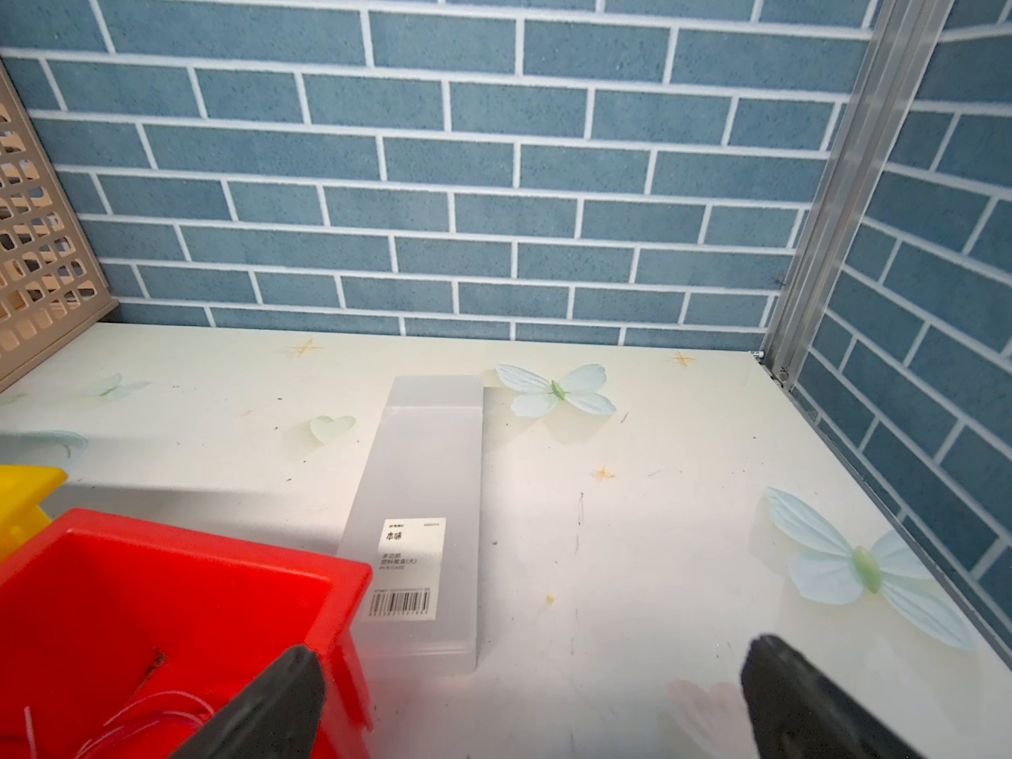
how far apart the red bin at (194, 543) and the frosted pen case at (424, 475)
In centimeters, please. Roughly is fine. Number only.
13
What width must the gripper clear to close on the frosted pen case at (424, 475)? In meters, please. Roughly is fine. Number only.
0.07
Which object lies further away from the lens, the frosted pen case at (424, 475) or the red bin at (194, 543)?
frosted pen case
